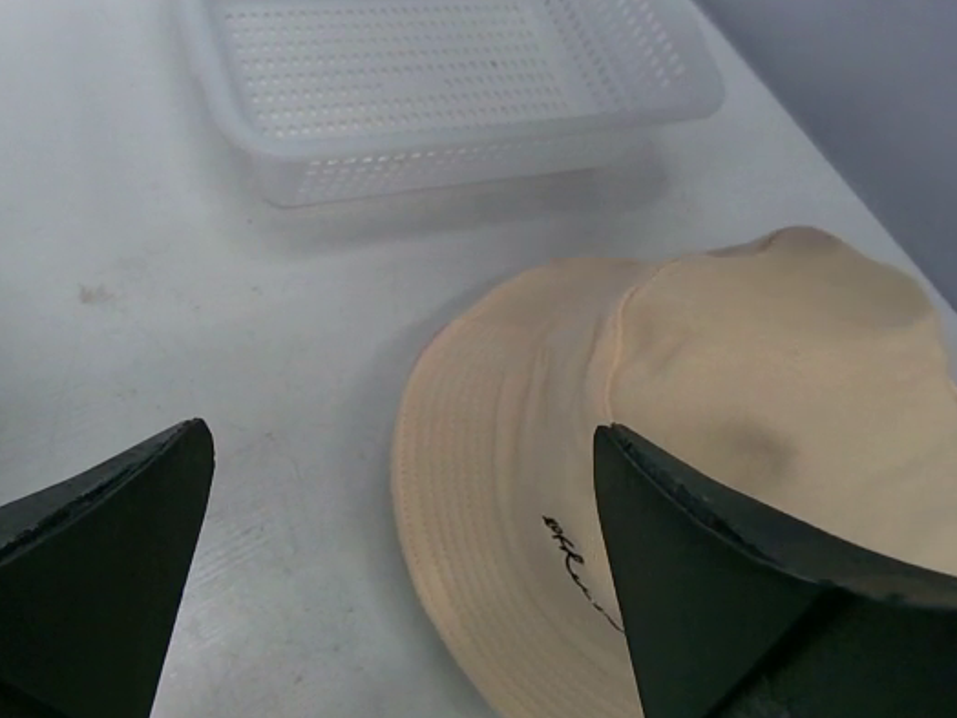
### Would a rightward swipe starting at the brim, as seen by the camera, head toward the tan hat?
Yes.

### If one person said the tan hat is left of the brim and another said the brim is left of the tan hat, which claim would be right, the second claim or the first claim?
The second claim.

